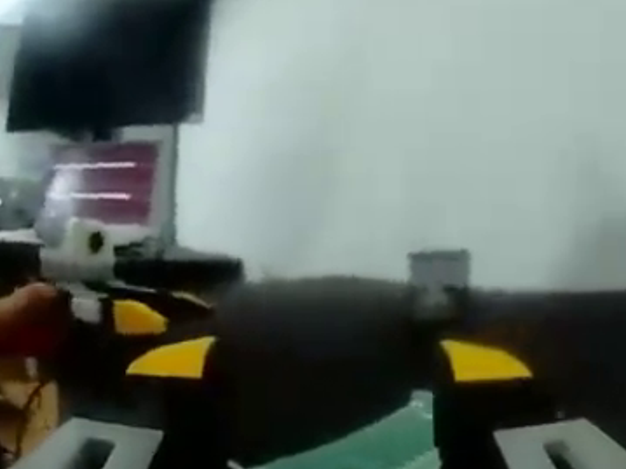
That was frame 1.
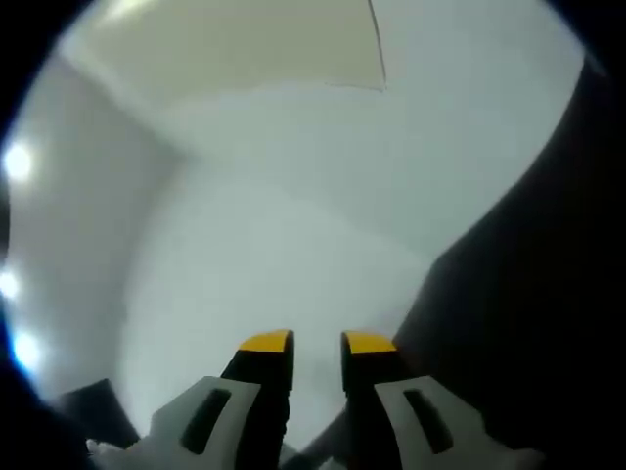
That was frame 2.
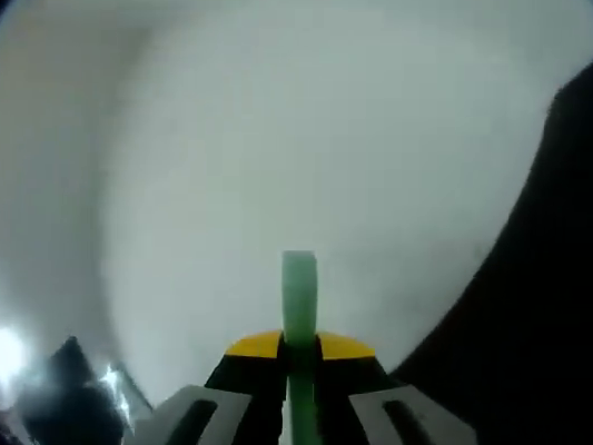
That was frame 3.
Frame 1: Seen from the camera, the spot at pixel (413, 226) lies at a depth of 83.7 cm.
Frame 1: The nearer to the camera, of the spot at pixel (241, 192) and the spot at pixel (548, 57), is the spot at pixel (548, 57).
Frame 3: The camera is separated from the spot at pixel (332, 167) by 43.2 cm.
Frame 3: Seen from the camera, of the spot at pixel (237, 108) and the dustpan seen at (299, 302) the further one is the spot at pixel (237, 108).
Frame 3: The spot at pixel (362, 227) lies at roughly 42.1 cm from the camera.
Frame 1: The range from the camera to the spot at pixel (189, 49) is 77.7 cm.
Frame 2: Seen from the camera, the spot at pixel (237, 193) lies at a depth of 87.7 cm.
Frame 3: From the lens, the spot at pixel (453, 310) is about 33.3 cm away.
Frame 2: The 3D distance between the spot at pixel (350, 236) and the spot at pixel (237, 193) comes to 54.9 cm.
